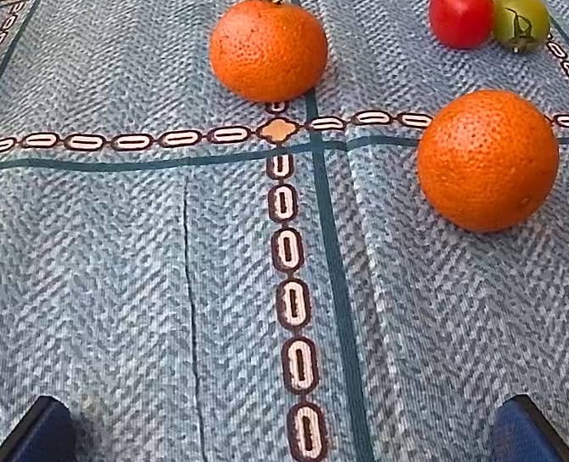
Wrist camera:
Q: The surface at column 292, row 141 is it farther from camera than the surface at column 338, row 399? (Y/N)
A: Y.
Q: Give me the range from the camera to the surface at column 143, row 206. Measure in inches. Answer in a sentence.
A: The surface at column 143, row 206 sits about 5.8 in away.
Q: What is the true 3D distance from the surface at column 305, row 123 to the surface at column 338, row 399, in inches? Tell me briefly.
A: Around 3.6 in.
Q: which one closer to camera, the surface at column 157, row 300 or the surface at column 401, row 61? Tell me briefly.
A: the surface at column 157, row 300
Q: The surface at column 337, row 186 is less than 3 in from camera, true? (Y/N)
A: N.
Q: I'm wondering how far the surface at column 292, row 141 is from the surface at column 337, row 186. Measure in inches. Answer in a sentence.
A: My estimate is 0.9 in.
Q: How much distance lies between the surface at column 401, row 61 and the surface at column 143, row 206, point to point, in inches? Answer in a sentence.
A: It's about 4.5 in.
